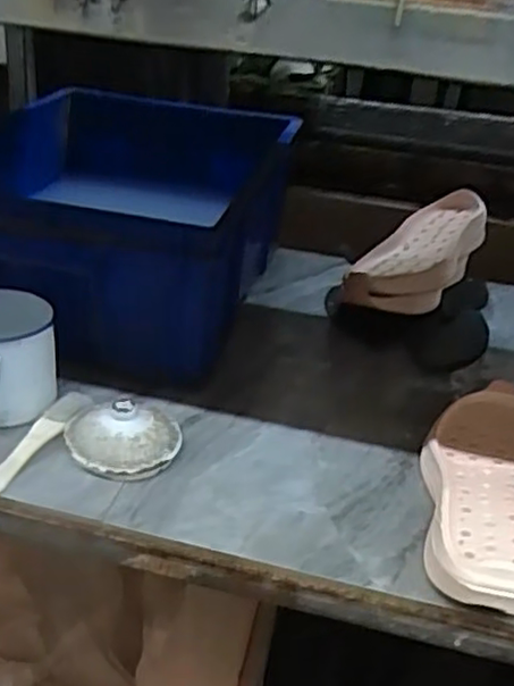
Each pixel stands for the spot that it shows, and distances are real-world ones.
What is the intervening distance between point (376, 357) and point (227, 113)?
43.6 cm

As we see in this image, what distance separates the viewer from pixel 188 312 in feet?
2.36

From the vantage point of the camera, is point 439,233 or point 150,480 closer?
point 150,480

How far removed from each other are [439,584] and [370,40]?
36.3 centimetres

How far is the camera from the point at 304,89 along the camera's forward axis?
173.7cm

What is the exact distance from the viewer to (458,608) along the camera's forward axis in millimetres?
531

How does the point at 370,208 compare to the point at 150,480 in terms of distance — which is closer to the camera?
the point at 150,480

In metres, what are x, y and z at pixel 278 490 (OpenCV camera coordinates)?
(0.019, 0.128, 0.628)

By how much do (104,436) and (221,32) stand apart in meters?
0.35

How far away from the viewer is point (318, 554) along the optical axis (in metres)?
0.56

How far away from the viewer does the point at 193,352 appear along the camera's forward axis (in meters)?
0.73

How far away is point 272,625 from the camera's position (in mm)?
1003

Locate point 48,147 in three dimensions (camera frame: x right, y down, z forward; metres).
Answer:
(-0.335, -0.309, 1.192)

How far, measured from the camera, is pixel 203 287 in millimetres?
704

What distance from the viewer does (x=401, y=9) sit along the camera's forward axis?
1.194 feet

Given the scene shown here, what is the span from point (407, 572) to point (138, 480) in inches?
9.23

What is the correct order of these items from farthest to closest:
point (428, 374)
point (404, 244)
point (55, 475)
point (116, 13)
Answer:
1. point (404, 244)
2. point (428, 374)
3. point (55, 475)
4. point (116, 13)

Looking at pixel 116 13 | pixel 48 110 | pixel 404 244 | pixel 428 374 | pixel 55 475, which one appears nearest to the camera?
pixel 116 13

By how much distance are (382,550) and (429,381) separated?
36.5 centimetres

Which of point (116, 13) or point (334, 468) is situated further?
point (334, 468)

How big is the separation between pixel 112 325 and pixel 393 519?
33.4cm

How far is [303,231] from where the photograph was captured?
71.12 inches

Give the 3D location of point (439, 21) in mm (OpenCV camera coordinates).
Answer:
(81, -143, 362)
